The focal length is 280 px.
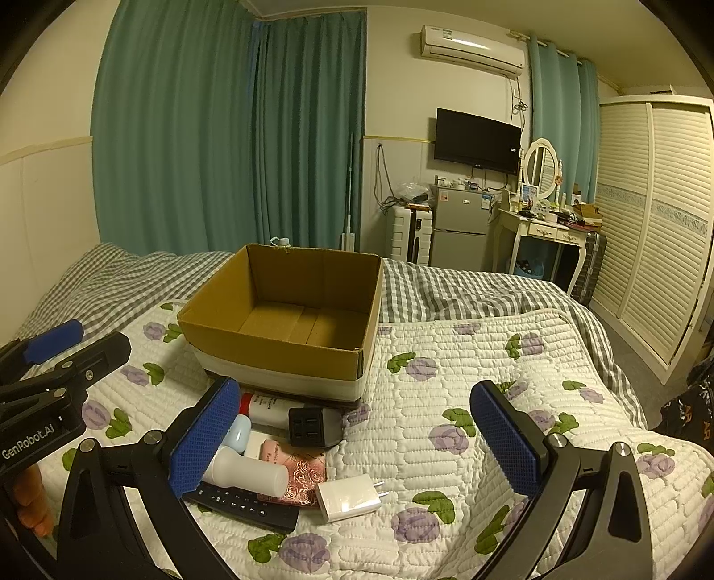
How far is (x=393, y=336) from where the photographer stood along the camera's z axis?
16.50 inches

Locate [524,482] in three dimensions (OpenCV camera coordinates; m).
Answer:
(0.049, 0.054, 0.056)

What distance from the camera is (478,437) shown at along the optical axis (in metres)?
0.268

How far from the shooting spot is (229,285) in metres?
0.373

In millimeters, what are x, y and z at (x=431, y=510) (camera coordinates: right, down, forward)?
(72, 204, 200)

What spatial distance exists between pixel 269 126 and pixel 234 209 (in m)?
0.801

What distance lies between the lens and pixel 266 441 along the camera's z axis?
25.0cm

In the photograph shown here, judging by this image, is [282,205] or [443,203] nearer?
[443,203]

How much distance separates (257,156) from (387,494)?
2.386 m

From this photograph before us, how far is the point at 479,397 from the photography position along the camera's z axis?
9.3 centimetres

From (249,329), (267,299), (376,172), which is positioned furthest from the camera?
(376,172)

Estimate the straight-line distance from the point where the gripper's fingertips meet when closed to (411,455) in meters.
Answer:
0.186

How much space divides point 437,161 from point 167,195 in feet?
6.172

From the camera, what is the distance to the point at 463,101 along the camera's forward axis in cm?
165.3

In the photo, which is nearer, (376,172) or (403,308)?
(403,308)

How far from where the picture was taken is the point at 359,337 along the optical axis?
403 mm

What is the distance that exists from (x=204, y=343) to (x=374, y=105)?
2194mm

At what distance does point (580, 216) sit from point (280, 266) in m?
2.342

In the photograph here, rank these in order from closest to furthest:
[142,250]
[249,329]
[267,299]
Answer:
[249,329] → [267,299] → [142,250]

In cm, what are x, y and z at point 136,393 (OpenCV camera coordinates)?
(-27.4, 11.8, 24.6)

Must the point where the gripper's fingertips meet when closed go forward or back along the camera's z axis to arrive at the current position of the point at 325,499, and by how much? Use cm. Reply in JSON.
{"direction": "forward", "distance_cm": 6.8}

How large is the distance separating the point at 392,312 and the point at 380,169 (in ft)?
6.105

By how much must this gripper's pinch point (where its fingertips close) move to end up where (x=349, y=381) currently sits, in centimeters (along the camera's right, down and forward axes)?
(-0.9, 4.6, 14.0)

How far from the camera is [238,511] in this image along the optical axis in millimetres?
176

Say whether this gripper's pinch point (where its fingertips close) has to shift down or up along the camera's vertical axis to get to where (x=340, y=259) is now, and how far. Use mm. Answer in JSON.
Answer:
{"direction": "up", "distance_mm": 93}

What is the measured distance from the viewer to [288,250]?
0.402 meters

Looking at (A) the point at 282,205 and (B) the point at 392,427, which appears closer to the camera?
(B) the point at 392,427
